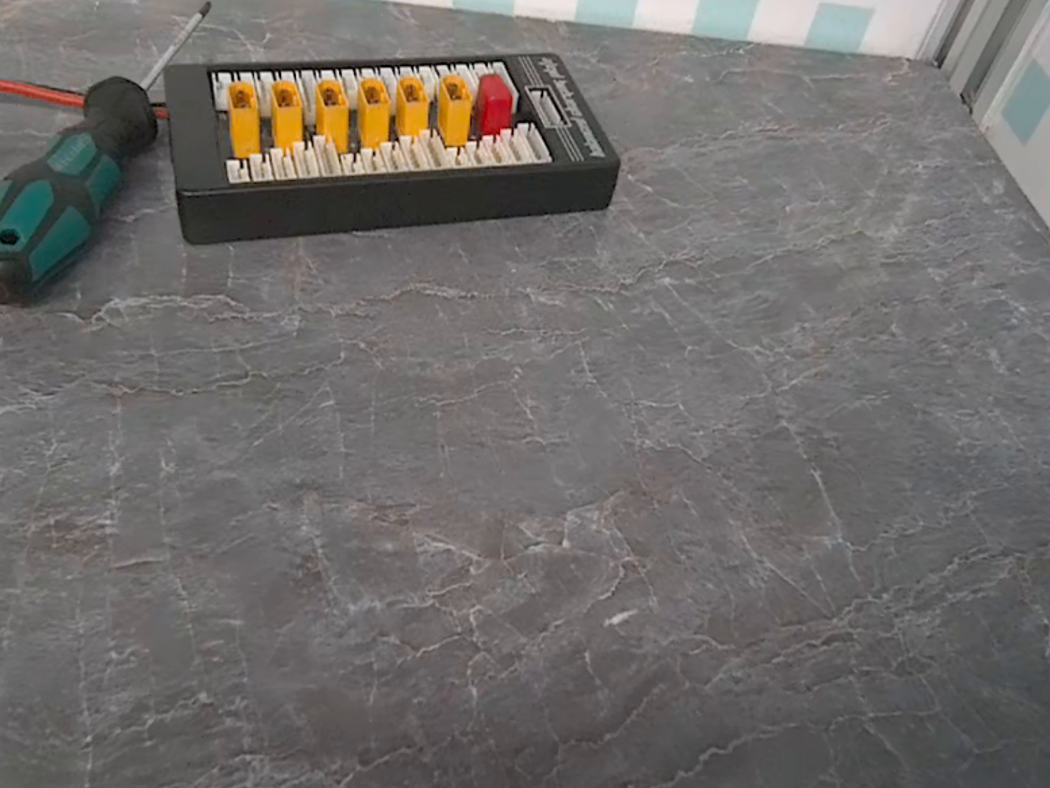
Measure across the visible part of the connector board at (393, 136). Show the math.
Physical size ≈ 14.5 cm
Edge pixels: (172, 155), (595, 119)
Apparent size = √((595 − 172)² + (155 − 119)²) = 425 px
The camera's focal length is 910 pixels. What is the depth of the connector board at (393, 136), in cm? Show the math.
Depth = focal length × physical size / apparent size = 910 × 14.5 / 425 = 31.0 cm
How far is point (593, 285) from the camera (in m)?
0.298
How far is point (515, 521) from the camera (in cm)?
23.4
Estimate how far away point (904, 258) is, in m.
0.335
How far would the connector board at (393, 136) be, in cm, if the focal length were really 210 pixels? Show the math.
Depth = focal length × physical size / apparent size = 210 × 14.5 / 425 = 7.2 cm
